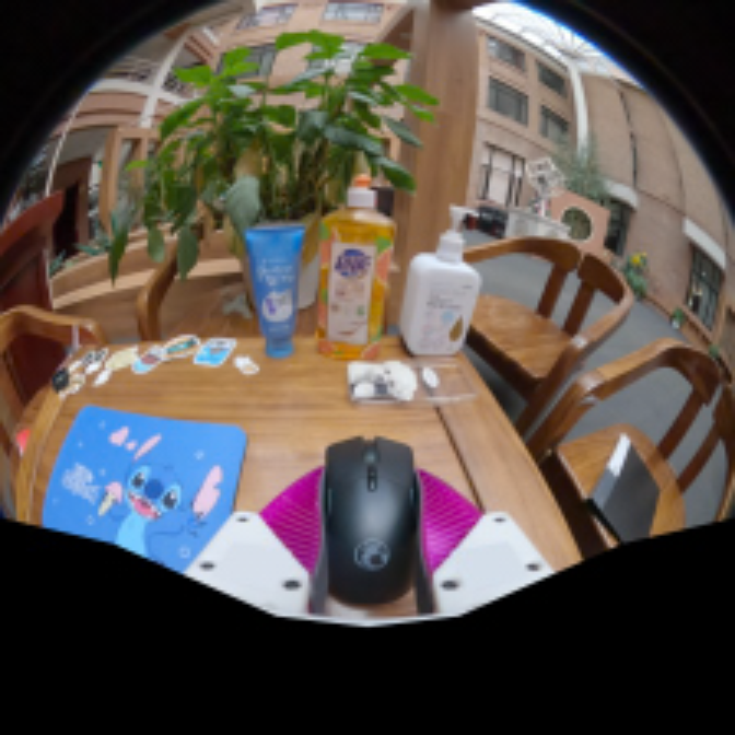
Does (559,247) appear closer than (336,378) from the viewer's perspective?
No

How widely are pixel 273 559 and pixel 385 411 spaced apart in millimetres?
228

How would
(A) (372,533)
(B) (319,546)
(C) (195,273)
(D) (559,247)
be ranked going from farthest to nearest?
(C) (195,273) → (D) (559,247) → (A) (372,533) → (B) (319,546)

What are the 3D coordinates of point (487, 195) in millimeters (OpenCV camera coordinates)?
(3200, -4601, 6199)

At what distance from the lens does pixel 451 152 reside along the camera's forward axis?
106.0 cm

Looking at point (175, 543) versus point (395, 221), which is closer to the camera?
point (175, 543)

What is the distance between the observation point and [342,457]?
149 mm

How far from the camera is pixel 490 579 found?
0.062m

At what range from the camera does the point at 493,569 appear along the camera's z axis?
0.217 feet

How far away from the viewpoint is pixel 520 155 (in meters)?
5.335

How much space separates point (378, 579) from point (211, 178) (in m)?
0.804

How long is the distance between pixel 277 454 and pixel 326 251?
0.695 ft

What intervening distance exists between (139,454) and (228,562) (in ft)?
0.726

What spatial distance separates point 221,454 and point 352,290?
21.6 centimetres

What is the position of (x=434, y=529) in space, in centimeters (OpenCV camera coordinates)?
(2.6, 6.4, 9.7)

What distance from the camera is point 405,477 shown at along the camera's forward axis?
0.463 ft

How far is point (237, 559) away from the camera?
0.071 meters

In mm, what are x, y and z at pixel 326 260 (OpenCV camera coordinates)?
(-45, -115, 295)

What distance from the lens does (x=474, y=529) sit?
90mm

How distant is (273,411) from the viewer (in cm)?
27.9

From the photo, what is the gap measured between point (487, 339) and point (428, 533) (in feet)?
2.615

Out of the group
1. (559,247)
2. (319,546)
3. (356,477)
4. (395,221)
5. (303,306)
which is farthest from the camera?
(395,221)
